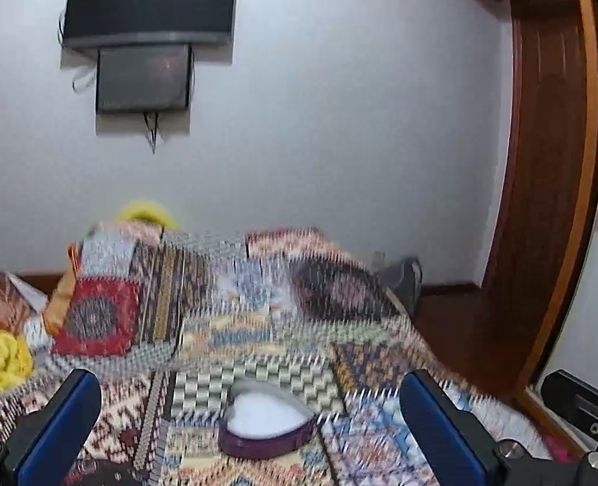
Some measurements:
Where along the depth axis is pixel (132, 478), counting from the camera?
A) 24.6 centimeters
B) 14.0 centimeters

A

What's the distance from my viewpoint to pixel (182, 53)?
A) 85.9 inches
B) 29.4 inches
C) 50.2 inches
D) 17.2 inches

C

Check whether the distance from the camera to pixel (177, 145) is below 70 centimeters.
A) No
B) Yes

A

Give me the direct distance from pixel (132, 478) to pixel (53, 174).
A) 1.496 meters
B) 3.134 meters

A

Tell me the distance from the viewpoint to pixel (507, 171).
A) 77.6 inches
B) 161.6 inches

A

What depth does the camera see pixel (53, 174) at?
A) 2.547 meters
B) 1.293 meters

B

